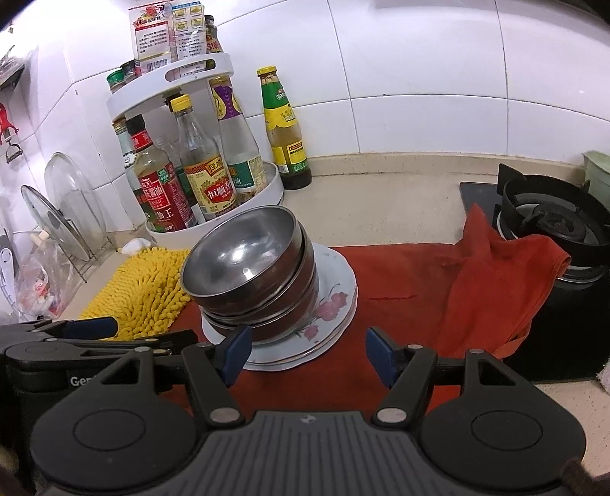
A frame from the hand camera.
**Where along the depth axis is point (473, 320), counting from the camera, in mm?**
238 millimetres

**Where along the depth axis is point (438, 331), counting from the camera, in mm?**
250 millimetres

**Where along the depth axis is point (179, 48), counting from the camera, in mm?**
307 millimetres

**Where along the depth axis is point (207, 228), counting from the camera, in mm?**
446 millimetres

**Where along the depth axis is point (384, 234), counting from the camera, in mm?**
411 millimetres

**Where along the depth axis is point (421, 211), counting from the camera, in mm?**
440 millimetres

